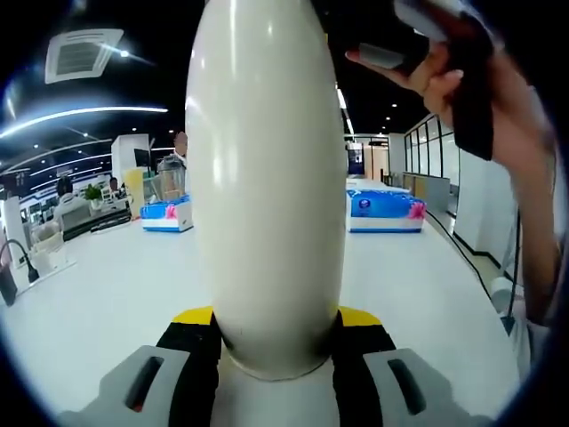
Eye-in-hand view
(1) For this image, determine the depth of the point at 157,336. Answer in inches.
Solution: 3.8 inches
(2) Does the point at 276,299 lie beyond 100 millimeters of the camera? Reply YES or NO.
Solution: NO
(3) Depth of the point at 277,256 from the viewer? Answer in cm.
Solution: 6.1 centimeters
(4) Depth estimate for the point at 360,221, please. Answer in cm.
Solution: 28.0 centimeters
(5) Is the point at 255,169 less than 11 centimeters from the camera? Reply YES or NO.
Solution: YES
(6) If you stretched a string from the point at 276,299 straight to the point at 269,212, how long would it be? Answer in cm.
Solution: 3.2 centimeters
